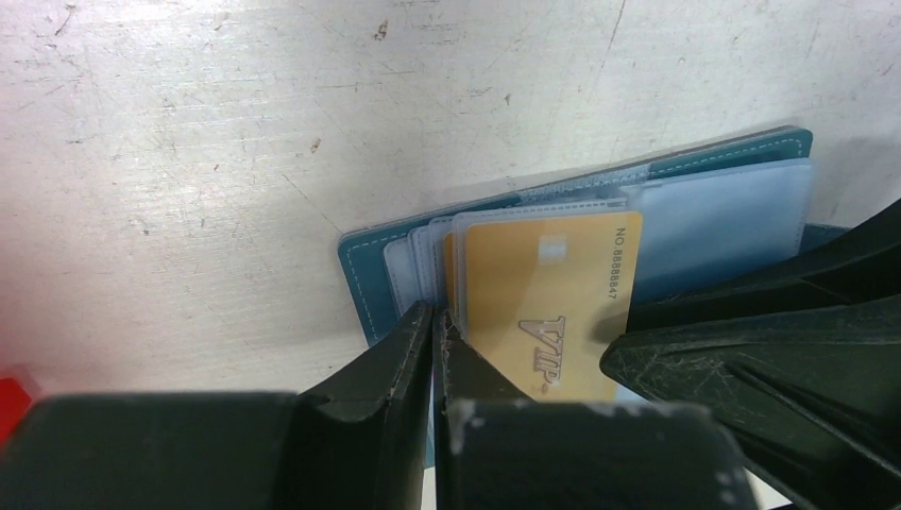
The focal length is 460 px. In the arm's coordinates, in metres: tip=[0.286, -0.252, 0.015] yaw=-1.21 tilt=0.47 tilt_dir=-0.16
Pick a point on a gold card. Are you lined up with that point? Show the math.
Gold card: pixel (548, 265)
Where the gripper would land: (427, 299)
Gap right in the picture ~ 0.037 m
Gap up in the picture ~ 0.015 m
Picture right, in the arm's axes = (cos(yaw), sin(yaw)) = (cos(-1.21), sin(-1.21)) = (0.353, -0.936)
Picture up, in the arm's axes = (-sin(yaw), cos(yaw)) = (0.936, 0.353)
Move = gap right * picture right + gap up * picture up = 0.037 * (0.353, -0.936) + 0.015 * (0.936, 0.353) = (0.027, -0.029) m
Goal = tip + move = (0.286, -0.252) + (0.027, -0.029) = (0.313, -0.281) m
Length of the move = sqrt(0.027**2 + (-0.029)**2) = 0.040 m
Lined up (within 0.02 m)? 0.040 >= 0.02, so no
